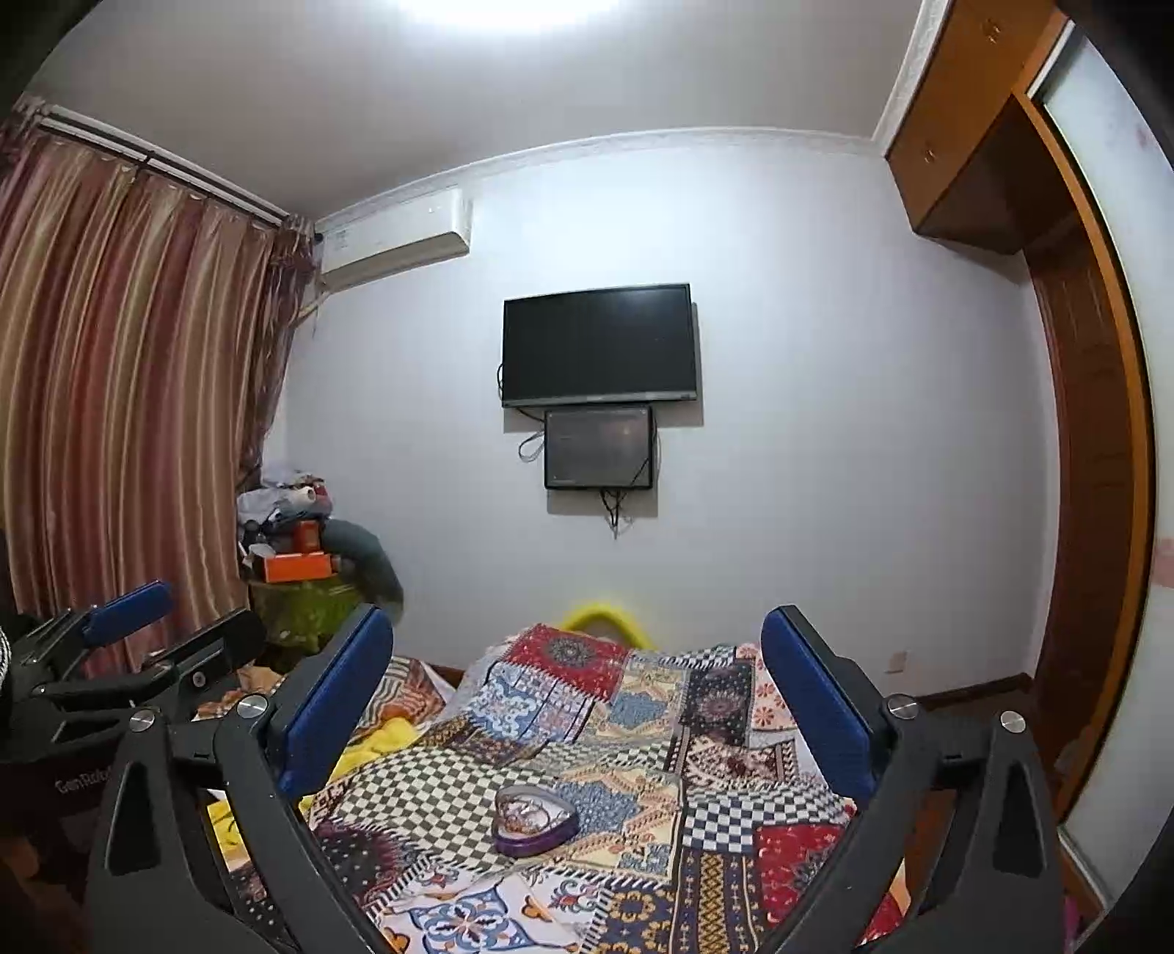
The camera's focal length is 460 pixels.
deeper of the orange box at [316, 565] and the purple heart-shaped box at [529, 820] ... orange box
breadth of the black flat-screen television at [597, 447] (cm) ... 39.1
